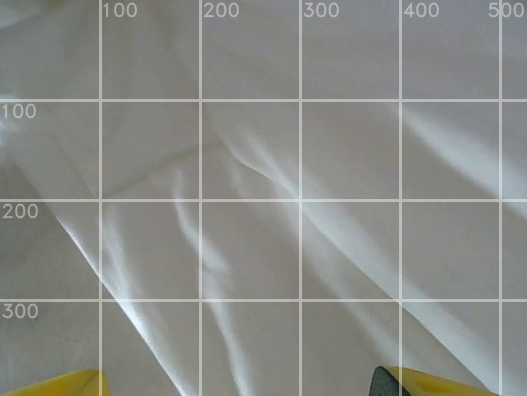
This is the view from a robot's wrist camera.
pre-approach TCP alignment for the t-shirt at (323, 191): Right 3.8 centimetres, up 0.9 centimetres
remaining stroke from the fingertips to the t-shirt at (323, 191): 10.5 centimetres
